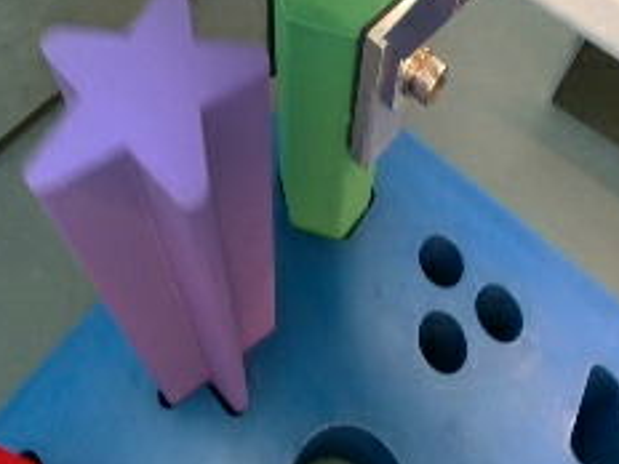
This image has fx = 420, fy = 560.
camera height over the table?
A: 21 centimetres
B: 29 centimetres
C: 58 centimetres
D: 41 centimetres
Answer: A
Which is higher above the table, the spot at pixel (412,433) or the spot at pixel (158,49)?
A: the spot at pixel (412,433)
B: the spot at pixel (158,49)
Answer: B
